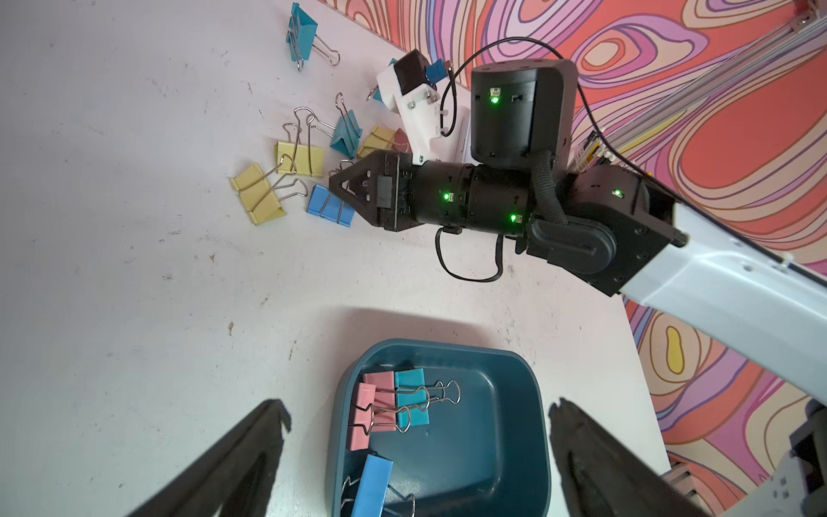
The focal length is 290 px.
- the blue clip at (325, 205) along-axis offset from fingertips (centimeters): 25.2
- the yellow clip at (282, 147) along-axis offset from fingertips (centimeters): 26.8
- hand lateral shift for the blue clip at (325, 205) (centimeters; positive means left): +10.0
- the yellow clip at (282, 147) offset left or right of the jaws (centimeters; use signs: + is left): +14.3
